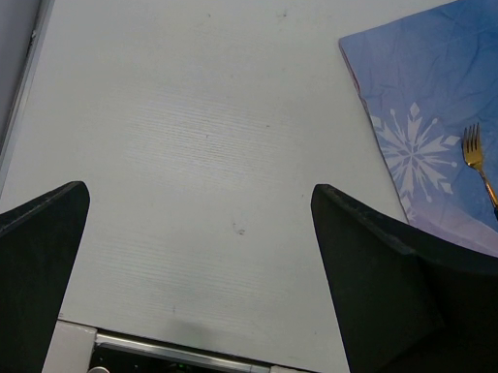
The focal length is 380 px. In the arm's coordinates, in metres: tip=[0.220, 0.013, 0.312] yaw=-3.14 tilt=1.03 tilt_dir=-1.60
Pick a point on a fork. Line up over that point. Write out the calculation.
Fork: pixel (471, 145)
Going straight down, the gripper lands at: (198, 199)
Error right in the image: about 0.333 m
Error up in the image: about 0.066 m
Image right, in the arm's axes = (cos(yaw), sin(yaw)) = (cos(-3.14), sin(-3.14)) = (-1.000, -0.002)
Image up, in the arm's axes = (-sin(yaw), cos(yaw)) = (0.002, -1.000)
Move = error right * image right + error up * image up = 0.333 * (-1.000, -0.002) + 0.066 * (0.002, -1.000) = (-0.333, -0.067) m
Target = tip + move = (0.220, 0.013) + (-0.333, -0.067) = (-0.113, -0.054) m
Length of the move = sqrt((-0.333)^2 + (-0.067)^2) = 0.340 m
Already lined up (within 0.02 m)? 0.340 >= 0.02, so no
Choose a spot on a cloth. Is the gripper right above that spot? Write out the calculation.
Cloth: pixel (436, 72)
Going straight down, the gripper lands at: (198, 199)
Error right in the image: about 0.296 m
Error up in the image: about 0.159 m
Image right, in the arm's axes = (cos(yaw), sin(yaw)) = (cos(-3.14), sin(-3.14)) = (-1.000, -0.002)
Image up, in the arm's axes = (-sin(yaw), cos(yaw)) = (0.002, -1.000)
Move = error right * image right + error up * image up = 0.296 * (-1.000, -0.002) + 0.159 * (0.002, -1.000) = (-0.296, -0.160) m
Target = tip + move = (0.220, 0.013) + (-0.296, -0.160) = (-0.076, -0.147) m
Length of the move = sqrt((-0.296)^2 + (-0.160)^2) = 0.336 m
Lined up (within 0.02 m)? 0.336 >= 0.02, so no
